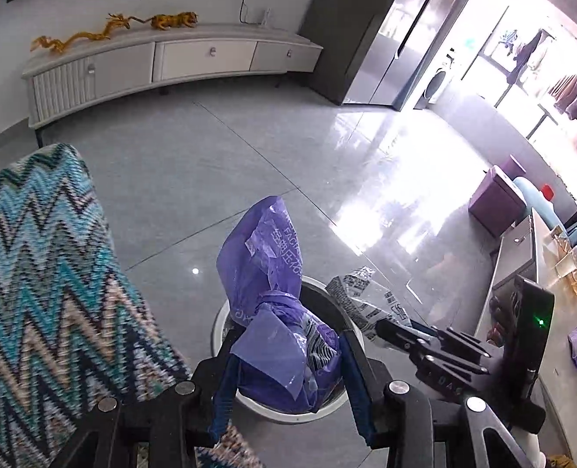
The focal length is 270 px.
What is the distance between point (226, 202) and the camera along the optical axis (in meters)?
0.881

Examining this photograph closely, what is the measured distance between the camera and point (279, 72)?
1.567 meters

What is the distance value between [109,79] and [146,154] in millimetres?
481

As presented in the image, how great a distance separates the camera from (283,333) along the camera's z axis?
0.097 metres

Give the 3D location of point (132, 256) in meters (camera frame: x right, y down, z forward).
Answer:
(-0.434, 0.051, 0.660)

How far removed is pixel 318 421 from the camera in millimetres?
532

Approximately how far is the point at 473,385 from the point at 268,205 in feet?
0.591

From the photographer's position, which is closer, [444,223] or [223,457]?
[223,457]

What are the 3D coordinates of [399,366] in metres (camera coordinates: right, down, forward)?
(0.337, 0.390, 0.686)

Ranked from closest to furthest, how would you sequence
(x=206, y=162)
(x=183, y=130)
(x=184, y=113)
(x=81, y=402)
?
(x=81, y=402) → (x=206, y=162) → (x=183, y=130) → (x=184, y=113)

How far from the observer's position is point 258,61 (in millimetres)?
1391

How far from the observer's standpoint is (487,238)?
1.402m

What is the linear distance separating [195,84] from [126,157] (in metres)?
0.818

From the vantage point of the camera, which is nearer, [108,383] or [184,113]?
[108,383]

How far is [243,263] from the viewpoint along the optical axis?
13.3cm

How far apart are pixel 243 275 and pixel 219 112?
1332mm

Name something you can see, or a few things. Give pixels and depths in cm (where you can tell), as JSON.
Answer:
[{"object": "long grey table", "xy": [558, 358]}, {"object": "purple box-shaped stool", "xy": [498, 197], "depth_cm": 130.7}, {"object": "glossy grey tiled floor", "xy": [252, 140], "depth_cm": 116.1}, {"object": "low white cabinet", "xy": [156, 66], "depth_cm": 100.0}]

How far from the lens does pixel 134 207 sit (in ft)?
2.497
